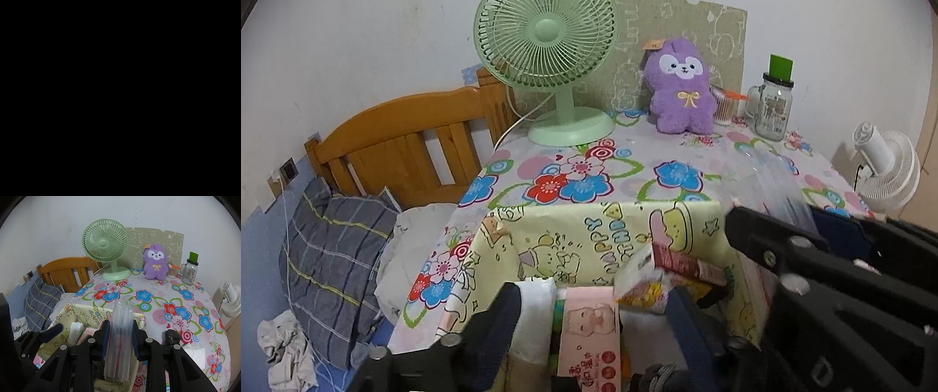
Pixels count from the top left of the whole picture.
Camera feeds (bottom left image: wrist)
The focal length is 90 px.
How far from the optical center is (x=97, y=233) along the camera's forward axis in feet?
1.028

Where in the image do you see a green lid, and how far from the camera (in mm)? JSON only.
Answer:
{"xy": [193, 257], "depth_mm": 327}

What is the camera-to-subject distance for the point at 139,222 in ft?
1.318

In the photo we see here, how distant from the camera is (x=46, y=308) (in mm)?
637

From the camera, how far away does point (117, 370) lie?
0.079 m

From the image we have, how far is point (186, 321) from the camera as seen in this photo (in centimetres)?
25.2

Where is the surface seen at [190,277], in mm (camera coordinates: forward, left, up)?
(385, -382, 117)

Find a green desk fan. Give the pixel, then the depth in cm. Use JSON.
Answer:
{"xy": [105, 247], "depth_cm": 34.9}

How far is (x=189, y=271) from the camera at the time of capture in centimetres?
37.8

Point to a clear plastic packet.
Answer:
[120,331]

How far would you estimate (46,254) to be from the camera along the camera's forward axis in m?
0.678

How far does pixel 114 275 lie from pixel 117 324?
0.426m

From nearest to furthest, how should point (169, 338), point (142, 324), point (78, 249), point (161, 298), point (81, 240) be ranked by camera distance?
1. point (142, 324)
2. point (169, 338)
3. point (161, 298)
4. point (81, 240)
5. point (78, 249)

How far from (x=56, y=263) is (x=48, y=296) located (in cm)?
32.1

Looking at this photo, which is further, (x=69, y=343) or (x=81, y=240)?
(x=81, y=240)

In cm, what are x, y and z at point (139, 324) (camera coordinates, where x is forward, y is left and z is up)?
(16.4, -3.7, -4.6)

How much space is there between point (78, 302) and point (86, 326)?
6.26 inches

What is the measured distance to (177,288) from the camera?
40.3cm

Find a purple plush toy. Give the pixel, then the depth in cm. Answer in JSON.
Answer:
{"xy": [155, 263], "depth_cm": 43.4}

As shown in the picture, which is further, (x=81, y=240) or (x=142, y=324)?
(x=81, y=240)

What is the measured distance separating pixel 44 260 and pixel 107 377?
119.5cm
